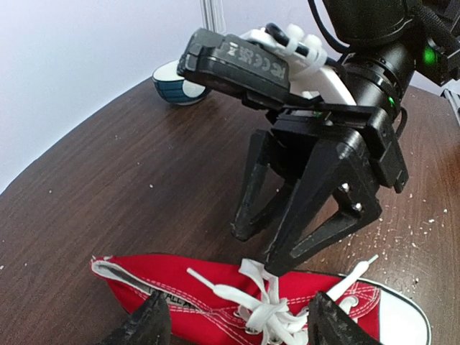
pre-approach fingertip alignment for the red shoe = Right by 0 cm, down by 5 cm.
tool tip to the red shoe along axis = 3 cm.
